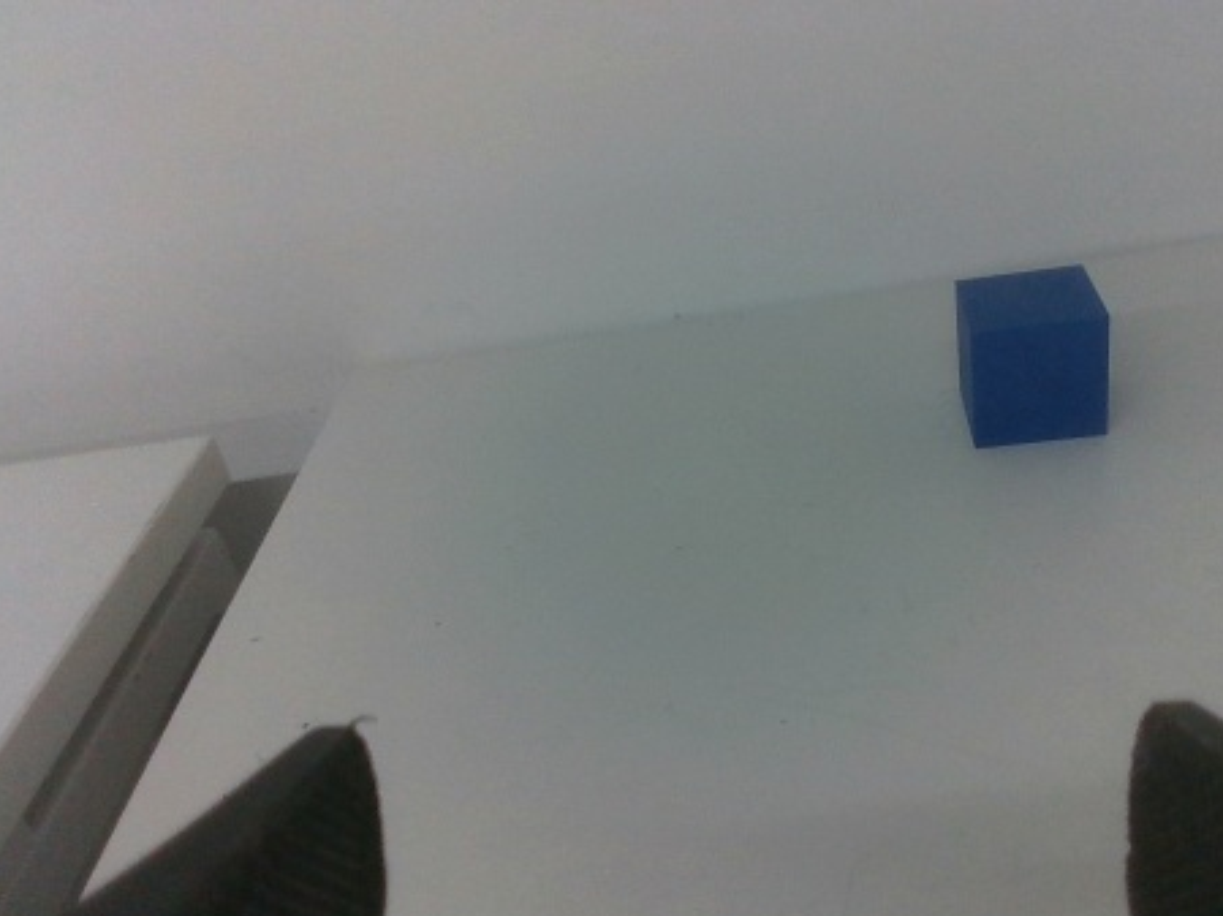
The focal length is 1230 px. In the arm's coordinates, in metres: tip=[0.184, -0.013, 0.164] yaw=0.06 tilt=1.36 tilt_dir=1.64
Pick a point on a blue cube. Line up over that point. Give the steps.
Blue cube: pixel (1031, 313)
Going straight down, the gripper lands: below the picture
Offset right in the picture ≈ 0.104 m
Offset up in the picture ≈ 0.324 m
Picture right, in the arm's axes = (cos(yaw), sin(yaw)) = (cos(0.06), sin(0.06)) = (0.998, 0.060)
Picture up, in the arm's axes = (-sin(yaw), cos(yaw)) = (-0.060, 0.998)
Move = offset right * picture right + offset up * picture up = 0.104 * (0.998, 0.060) + 0.324 * (-0.060, 0.998) = (0.084, 0.330) m
Target = tip + move = (0.184, -0.013) + (0.084, 0.330) = (0.268, 0.317) m
Length of the move = sqrt(0.084^2 + 0.330^2) = 0.341 m
Lined up already (within 0.02 m)? 0.341 >= 0.02, so no
